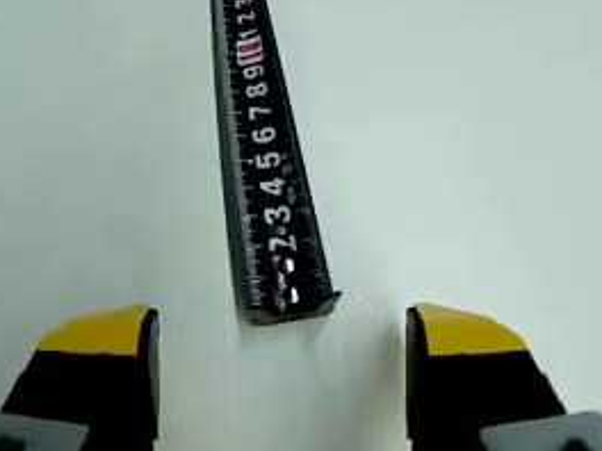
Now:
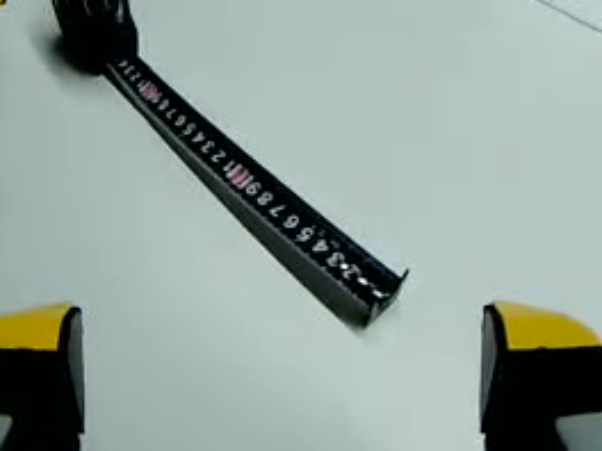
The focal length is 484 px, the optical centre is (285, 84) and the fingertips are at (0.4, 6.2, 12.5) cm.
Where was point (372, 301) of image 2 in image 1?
[276, 307]
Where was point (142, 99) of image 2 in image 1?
out of view
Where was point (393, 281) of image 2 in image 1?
[318, 296]
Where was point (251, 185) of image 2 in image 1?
[254, 67]
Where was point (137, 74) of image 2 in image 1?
out of view
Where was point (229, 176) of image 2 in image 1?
[238, 45]
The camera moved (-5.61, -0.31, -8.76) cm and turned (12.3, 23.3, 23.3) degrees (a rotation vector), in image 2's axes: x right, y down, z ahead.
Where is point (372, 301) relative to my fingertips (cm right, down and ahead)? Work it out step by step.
Match in image 1: (276, 307)
Lens distortion: large, but it has little effect on this depth
With the camera's turn undone = (276, 307) rotated by (-12.3, -23.3, -23.3) degrees = (192, 491)
Shift in y = 491 - 301 = 190 px
Pixels from centre = 491 - 84 = 407 px
Depth = (focal length * move down - pixels from centre * move ahead) / shift = (484 * (-0.31) - 407 * (-8.76)) / 190 = (-150.04 - (-3565.32)) / 190 = 3415.28 / 190 = 18.0 cm
Right of the camera ~ 3.5 cm
Down from the camera ~ 8.8 cm
From the fingertips = (right, down, depth) - fingertips = (3.5, 8.8, 18.0) - (0.4, 6.2, 12.5) = (3.1, 2.6, 5.5) cm
Between the fingers? no
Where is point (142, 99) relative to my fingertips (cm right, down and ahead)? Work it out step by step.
Match in image 1: out of view, so can't triangulate
Estimated depth ~ 30.2 cm
Right of the camera ~ -9.2 cm
Down from the camera ~ 0.9 cm
From the fingertips = (right, down, depth) - fingertips = (-9.2, 0.9, 30.2) - (0.4, 6.2, 12.5) = (-9.6, -5.3, 17.7) cm
Between the fingers? no
